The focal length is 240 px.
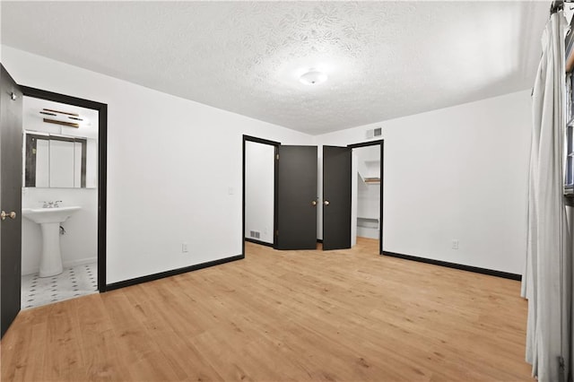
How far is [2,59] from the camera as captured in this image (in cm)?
222

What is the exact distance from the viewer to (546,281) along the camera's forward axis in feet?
4.50

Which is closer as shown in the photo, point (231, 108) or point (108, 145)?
point (108, 145)

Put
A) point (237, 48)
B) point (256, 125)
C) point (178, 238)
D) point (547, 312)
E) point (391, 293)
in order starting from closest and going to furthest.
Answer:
point (547, 312) → point (237, 48) → point (391, 293) → point (178, 238) → point (256, 125)

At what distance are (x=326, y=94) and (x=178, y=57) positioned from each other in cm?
185

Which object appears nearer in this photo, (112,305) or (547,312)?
(547,312)

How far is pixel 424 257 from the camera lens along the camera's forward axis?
3992 millimetres

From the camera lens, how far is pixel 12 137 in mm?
2086

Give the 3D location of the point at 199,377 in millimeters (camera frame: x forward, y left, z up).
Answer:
(1496, 541, -1151)

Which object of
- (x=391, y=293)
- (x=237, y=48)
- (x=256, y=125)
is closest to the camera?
(x=237, y=48)

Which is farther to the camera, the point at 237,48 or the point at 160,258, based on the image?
the point at 160,258

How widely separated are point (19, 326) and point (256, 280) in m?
2.17

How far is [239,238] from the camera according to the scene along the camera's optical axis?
4145 mm

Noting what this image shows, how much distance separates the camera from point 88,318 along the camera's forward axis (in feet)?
7.13

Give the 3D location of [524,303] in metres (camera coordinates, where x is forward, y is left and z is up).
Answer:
(2.49, -2.44, -1.16)

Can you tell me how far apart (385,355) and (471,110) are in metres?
3.59

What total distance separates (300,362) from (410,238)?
10.8 feet

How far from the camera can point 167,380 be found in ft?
4.80

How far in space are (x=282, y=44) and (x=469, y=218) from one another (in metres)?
3.53

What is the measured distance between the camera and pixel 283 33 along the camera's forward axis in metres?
2.01

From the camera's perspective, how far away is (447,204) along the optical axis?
12.4 feet

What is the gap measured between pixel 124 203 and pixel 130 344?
1.69m

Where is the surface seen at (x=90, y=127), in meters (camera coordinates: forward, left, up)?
(3.89, 3.16, 1.02)
